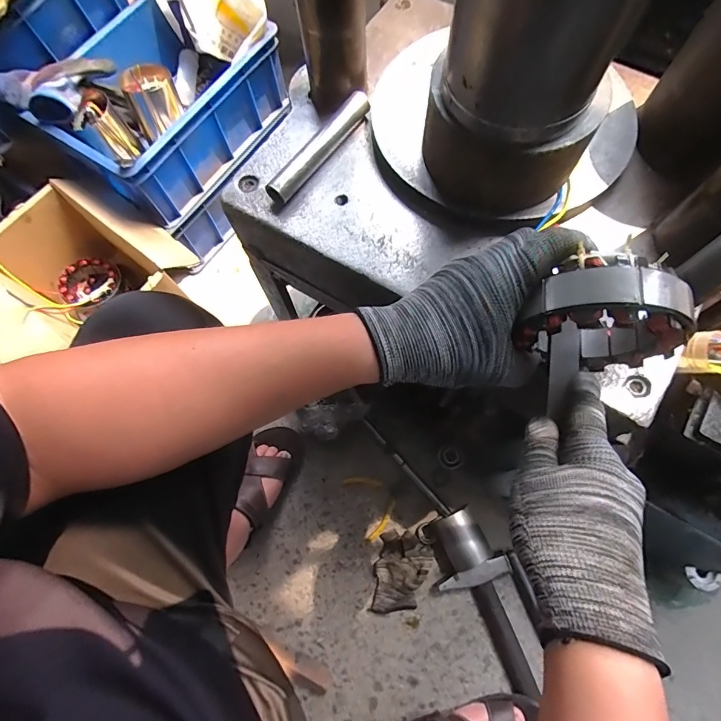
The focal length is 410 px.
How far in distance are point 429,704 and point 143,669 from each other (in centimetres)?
59.0

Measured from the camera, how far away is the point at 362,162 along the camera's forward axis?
0.438m

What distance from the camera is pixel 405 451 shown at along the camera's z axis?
29.88 inches

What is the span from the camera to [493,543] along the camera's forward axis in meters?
0.702

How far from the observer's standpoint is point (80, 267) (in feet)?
2.682

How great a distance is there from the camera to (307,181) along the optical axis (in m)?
0.425

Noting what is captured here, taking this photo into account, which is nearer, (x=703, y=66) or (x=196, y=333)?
(x=196, y=333)

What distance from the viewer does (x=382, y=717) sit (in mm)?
641

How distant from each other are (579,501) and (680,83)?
39.5cm

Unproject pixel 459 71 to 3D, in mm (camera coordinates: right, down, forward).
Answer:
(74, -215, 305)

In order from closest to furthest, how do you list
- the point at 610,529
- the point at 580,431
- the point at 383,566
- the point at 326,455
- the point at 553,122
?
the point at 610,529
the point at 580,431
the point at 553,122
the point at 383,566
the point at 326,455

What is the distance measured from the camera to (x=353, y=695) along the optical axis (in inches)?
25.71

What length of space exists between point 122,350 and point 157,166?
21.26 inches

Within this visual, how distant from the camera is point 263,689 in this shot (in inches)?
13.73

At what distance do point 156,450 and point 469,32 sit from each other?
35.9 centimetres

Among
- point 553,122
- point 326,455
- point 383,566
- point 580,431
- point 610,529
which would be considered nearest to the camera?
point 610,529

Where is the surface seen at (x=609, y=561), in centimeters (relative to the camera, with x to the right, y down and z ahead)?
(13.7, 11.0, 22.5)

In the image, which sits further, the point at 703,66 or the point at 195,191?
the point at 195,191

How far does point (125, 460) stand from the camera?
0.271 metres

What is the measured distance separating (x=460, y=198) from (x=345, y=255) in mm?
120

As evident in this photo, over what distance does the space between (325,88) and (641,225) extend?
13.99 inches

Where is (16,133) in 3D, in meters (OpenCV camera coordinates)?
(-0.600, -0.395, 0.714)

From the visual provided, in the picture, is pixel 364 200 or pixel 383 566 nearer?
pixel 364 200
